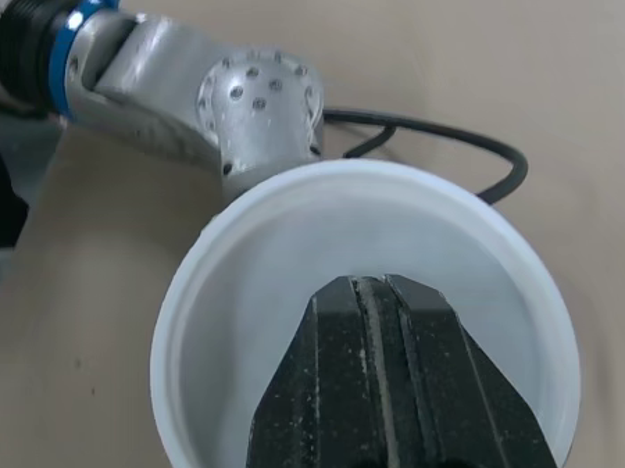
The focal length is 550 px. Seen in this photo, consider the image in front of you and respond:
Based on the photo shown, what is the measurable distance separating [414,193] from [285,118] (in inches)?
5.12

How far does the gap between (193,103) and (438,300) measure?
0.591 ft

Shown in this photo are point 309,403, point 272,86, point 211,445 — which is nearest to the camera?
point 309,403

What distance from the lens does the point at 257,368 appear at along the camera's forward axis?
94 millimetres

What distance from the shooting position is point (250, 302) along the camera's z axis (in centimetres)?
9.8

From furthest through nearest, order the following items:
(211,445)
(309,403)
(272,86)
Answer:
(272,86)
(211,445)
(309,403)

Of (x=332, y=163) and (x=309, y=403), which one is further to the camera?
(x=332, y=163)

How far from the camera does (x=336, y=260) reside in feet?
0.33

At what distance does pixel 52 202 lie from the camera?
0.923 feet

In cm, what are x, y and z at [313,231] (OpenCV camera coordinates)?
(0.0, 0.0, 10.0)

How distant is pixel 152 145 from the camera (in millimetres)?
251

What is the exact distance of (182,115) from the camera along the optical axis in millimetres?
229

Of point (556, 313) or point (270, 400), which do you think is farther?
point (556, 313)

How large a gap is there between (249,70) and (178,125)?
0.125ft

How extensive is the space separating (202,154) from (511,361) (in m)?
0.18

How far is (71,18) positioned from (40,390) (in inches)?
6.25

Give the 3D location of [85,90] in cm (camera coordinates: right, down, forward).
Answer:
(-9.8, -6.2, 23.6)

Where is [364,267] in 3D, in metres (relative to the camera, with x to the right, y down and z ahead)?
(0.010, 0.006, 0.100)

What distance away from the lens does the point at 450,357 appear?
0.216 ft

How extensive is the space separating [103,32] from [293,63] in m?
0.08

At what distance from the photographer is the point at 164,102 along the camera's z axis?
9.00 inches

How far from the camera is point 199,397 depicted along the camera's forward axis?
0.297 feet

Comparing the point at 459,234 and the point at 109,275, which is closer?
the point at 459,234
